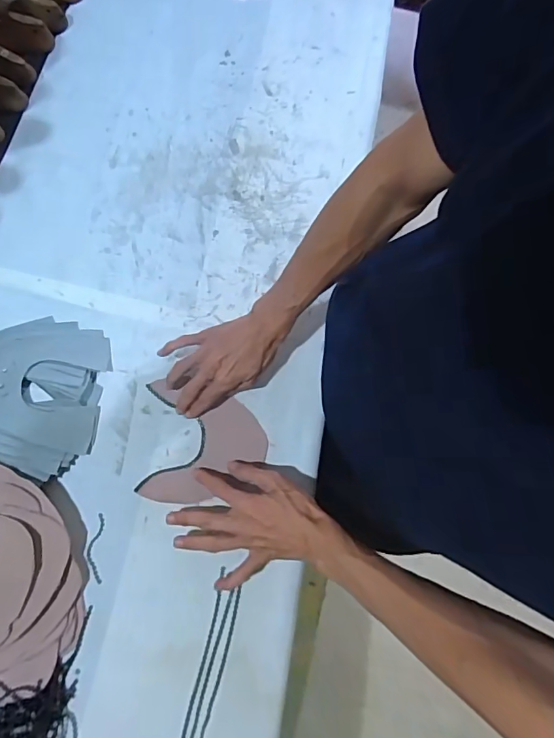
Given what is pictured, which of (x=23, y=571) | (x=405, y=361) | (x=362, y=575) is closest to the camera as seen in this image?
(x=405, y=361)

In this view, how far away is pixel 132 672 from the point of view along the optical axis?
2.007 ft

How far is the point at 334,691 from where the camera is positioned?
1500 mm

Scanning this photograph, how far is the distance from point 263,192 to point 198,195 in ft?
0.341

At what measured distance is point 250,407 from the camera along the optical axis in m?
0.643

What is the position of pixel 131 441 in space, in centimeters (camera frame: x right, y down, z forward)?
(-20.4, 8.8, 62.1)

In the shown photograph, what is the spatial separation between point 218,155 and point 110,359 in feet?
1.206

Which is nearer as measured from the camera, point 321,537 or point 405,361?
point 405,361

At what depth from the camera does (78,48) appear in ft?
2.160

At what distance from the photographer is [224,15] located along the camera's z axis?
0.698 meters

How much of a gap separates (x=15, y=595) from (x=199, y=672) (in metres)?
0.240

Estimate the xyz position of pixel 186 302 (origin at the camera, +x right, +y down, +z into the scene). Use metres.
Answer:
(-0.140, -0.107, 0.649)

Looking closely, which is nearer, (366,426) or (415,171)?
(415,171)

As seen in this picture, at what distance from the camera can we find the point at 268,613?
2.095 feet

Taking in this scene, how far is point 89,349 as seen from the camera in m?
0.606

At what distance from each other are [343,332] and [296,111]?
42.2 centimetres

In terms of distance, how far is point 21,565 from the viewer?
55.6 cm

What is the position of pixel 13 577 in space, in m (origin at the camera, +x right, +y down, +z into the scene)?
(-0.319, 0.235, 0.554)

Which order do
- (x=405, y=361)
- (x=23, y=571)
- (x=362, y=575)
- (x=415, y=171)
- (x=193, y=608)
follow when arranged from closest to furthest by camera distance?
1. (x=415, y=171)
2. (x=405, y=361)
3. (x=362, y=575)
4. (x=23, y=571)
5. (x=193, y=608)

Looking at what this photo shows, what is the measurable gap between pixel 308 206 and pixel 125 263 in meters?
0.299

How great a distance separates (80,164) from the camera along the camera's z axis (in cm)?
63.1

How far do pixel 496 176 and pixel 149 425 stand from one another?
0.504m

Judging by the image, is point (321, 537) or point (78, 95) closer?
point (321, 537)
